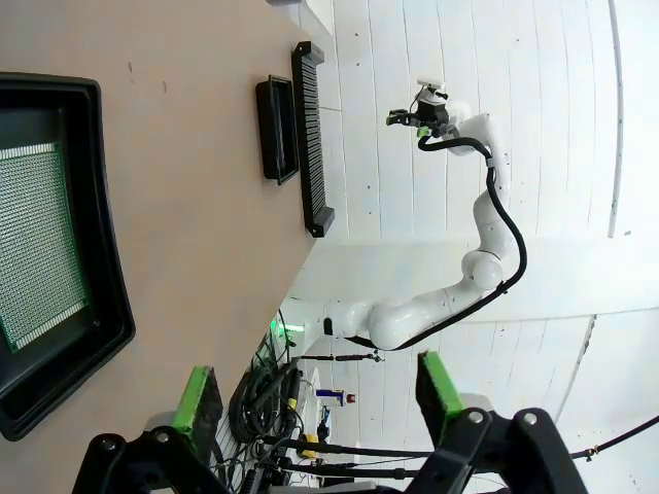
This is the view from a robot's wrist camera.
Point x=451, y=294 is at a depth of 101.6 cm.
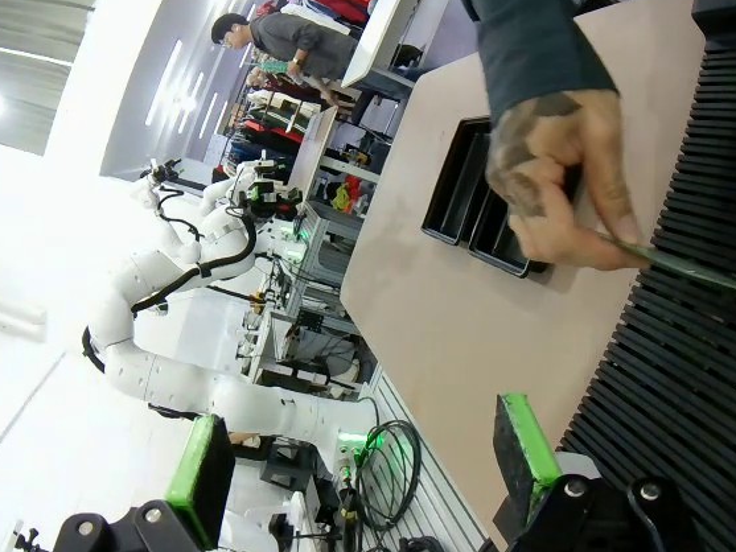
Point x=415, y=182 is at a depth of 91.8 cm.
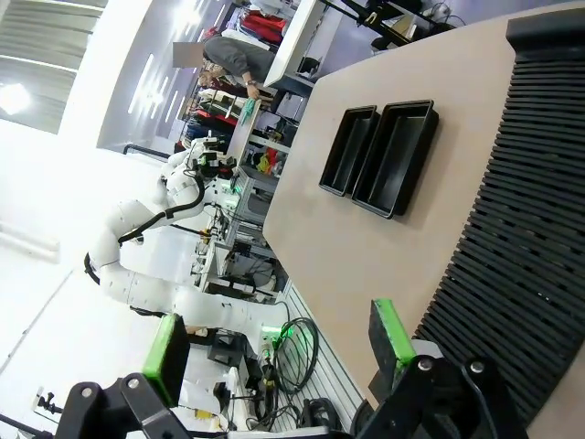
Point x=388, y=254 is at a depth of 49.4 cm.
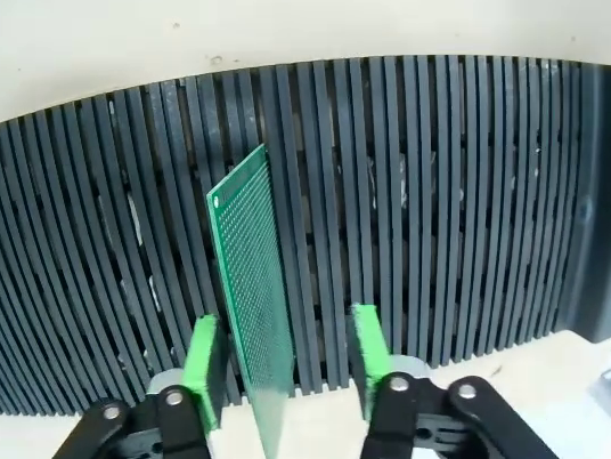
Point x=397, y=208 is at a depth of 19.4 cm.
